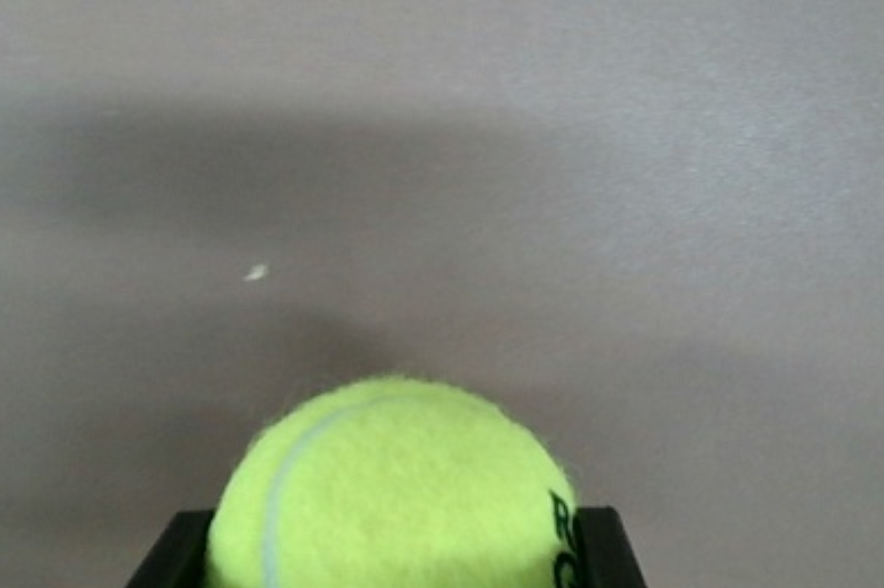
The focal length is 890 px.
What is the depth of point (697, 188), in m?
0.237
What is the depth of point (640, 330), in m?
0.241
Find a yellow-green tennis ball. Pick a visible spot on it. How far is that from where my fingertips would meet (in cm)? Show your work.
Where the fingertips would meet: pixel (395, 546), depth ≈ 16.4 cm
Yellow-green tennis ball: pixel (390, 568), depth ≈ 12.8 cm
Ahead = object depth - fingertip depth = 12.8 - 16.4 = -3.6 cm
Right of the fingertips ≈ 0.2 cm
Down from the fingertips ≈ -1.0 cm
Straight-line distance = √(ahead² + right² + down²) = √((-3.6)² + 0.2² + (-1.0)²) = 3.7 cm
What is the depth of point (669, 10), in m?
0.234
